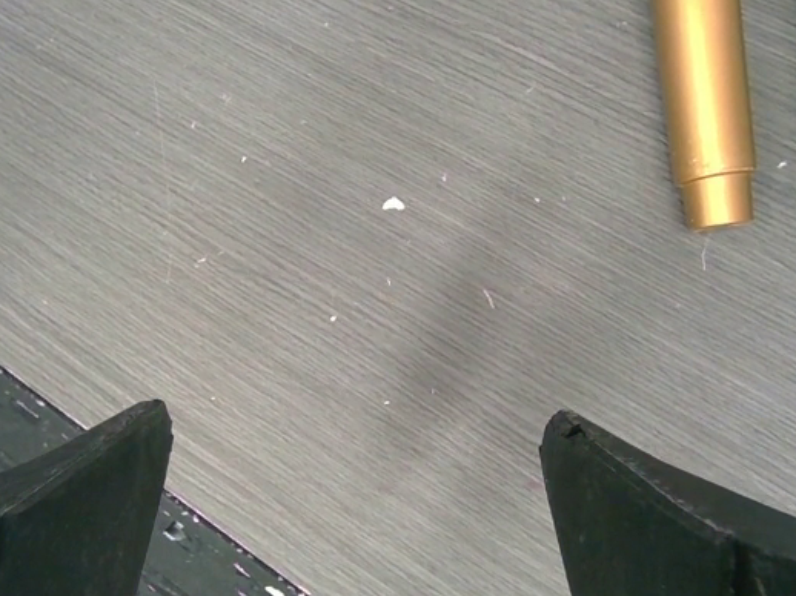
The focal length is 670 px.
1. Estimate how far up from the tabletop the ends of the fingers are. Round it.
I'd estimate 0.17 m.
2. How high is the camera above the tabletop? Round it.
The camera is at 0.32 m.
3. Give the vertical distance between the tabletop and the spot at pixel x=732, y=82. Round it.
Its height is 0.03 m.
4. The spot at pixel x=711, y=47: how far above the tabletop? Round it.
It's 0.03 m up.
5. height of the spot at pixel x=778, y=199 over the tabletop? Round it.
It's 0.00 m up.
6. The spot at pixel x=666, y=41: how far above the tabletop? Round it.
It's 0.02 m up.
